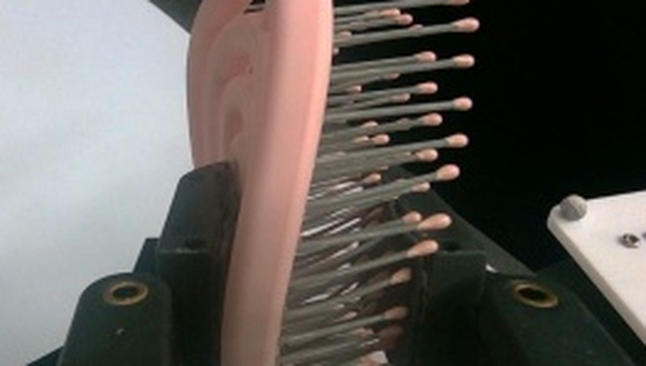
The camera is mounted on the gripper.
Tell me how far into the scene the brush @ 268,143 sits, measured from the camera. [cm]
about 6.9cm
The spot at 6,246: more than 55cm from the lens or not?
no
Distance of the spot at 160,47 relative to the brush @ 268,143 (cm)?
about 39.9cm
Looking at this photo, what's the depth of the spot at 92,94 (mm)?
about 361mm
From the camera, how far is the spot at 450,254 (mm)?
about 81mm
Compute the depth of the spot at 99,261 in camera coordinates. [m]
about 0.283m
